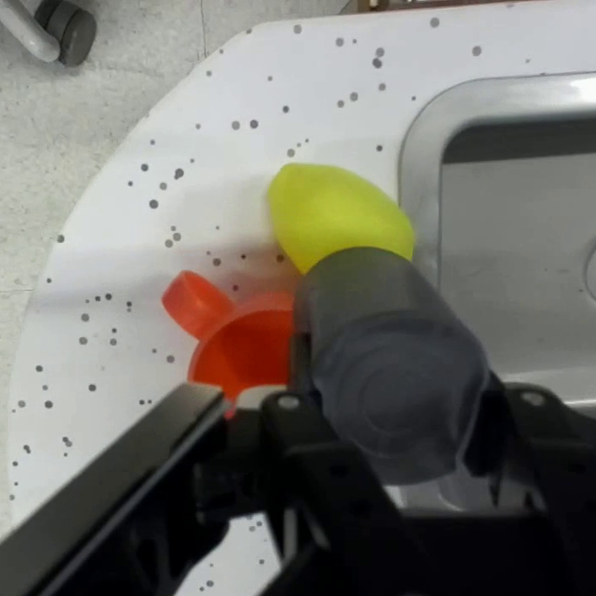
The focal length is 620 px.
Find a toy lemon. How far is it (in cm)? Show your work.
Location: (335, 213)
Edges: (273, 222), (395, 204)
Size in the image = √((395 - 273)² + (222 - 204)²) = 123 px
True size ≈ 4.1 cm
Depth = focal length · true size / size in the image = 620 · 4.1 / 123 = 20.7 cm
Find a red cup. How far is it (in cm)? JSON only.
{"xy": [241, 331], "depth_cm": 20.3}
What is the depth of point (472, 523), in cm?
9.5
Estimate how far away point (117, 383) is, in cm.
24.6
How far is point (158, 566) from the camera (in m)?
0.10
